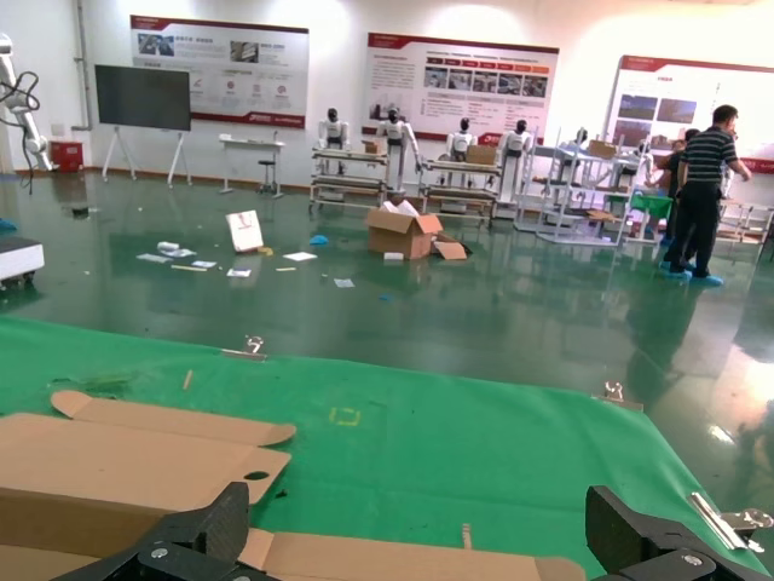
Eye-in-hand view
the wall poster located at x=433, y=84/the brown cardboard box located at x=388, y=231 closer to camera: brown cardboard box
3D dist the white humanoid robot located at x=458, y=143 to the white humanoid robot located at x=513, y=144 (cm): 59.7
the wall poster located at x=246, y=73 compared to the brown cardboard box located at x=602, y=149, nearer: brown cardboard box
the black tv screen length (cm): 104.7
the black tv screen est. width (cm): 64.4
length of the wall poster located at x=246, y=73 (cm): 201.0
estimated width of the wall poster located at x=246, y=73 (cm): 103.5
